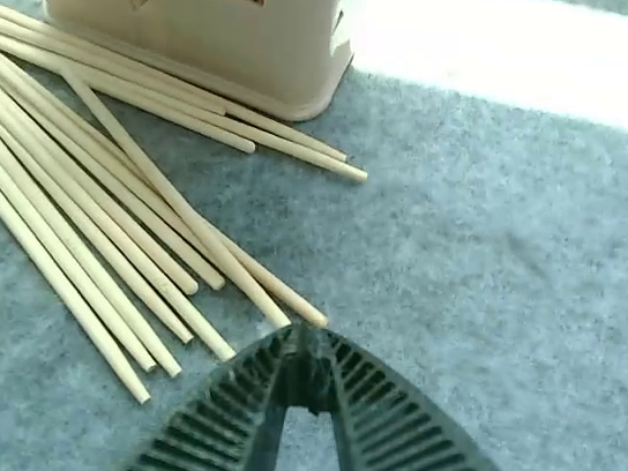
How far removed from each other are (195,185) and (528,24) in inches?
8.43

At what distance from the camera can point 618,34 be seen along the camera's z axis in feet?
0.993

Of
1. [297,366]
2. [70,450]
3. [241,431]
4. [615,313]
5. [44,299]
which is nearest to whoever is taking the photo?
[241,431]

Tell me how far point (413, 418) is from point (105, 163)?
0.578 ft

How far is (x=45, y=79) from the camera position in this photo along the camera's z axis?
0.793 feet

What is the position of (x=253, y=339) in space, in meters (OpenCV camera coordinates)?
(-0.023, 0.040, 0.200)

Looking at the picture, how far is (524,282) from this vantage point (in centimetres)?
22.5

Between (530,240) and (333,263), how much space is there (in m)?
0.094

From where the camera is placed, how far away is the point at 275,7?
0.657 ft

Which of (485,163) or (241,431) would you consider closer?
(241,431)

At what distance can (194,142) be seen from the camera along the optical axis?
23.7 cm

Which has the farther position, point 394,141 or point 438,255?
point 394,141

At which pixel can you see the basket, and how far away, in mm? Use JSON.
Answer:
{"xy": [227, 29], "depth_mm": 219}

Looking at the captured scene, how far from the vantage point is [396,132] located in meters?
0.253

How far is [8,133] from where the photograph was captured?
223 mm

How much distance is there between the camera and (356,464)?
0.279 feet

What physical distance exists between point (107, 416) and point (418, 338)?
0.384ft

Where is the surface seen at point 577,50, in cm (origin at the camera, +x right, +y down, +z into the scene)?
(15.2, -10.7, 29.3)
